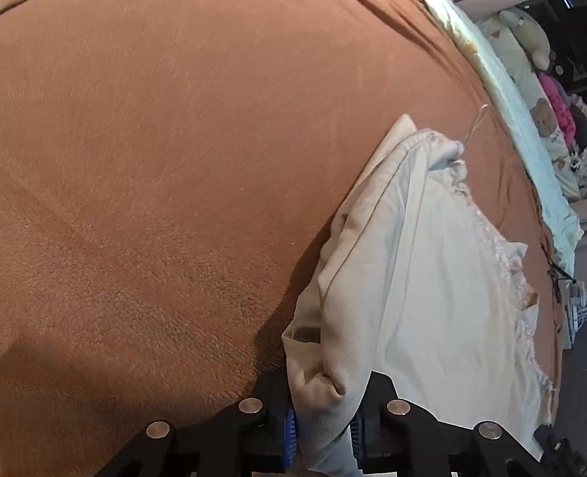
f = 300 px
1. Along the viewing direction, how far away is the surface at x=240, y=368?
5.0 in
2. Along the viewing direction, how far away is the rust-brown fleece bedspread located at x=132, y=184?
4.8 in
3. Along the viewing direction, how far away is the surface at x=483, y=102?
23.5 in
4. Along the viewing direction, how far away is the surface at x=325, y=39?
9.7 in
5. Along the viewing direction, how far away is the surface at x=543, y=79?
40.2 in
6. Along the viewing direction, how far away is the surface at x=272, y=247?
6.2 in
